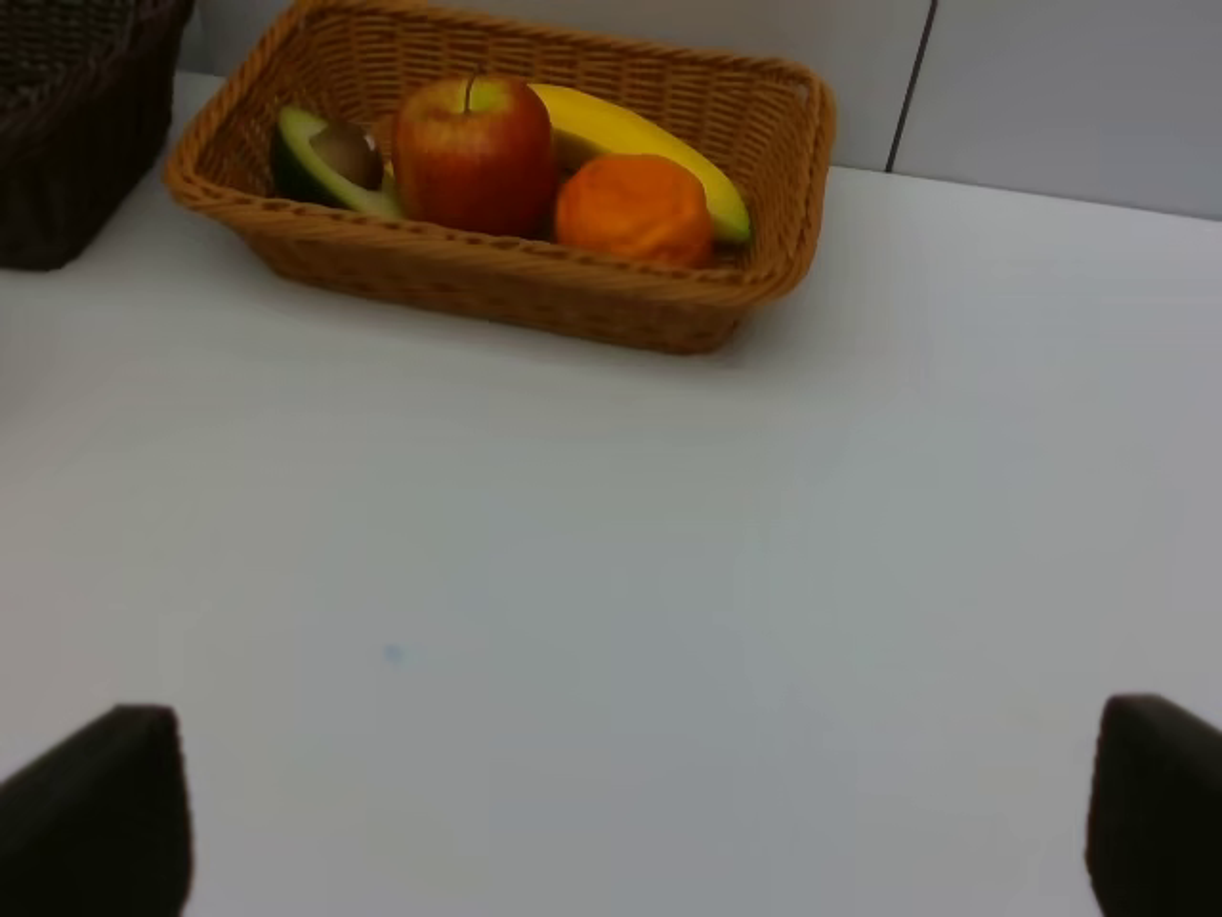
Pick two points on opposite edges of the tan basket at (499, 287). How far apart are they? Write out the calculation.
True size ≈ 29.4 cm
Edges: (196, 118), (819, 222)
Size in the image = √((819 - 196)² + (222 - 118)²) = 632 px
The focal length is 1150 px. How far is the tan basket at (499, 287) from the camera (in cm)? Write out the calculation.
Depth = focal length · true size / size in the image = 1150 · 29.4 / 632 = 53.5 cm
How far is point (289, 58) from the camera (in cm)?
60.0
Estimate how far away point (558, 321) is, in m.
0.552
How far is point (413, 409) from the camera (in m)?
0.526
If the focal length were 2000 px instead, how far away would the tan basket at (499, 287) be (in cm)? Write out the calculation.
Depth = focal length · true size / size in the image = 2000 · 29.4 / 632 = 93.0 cm
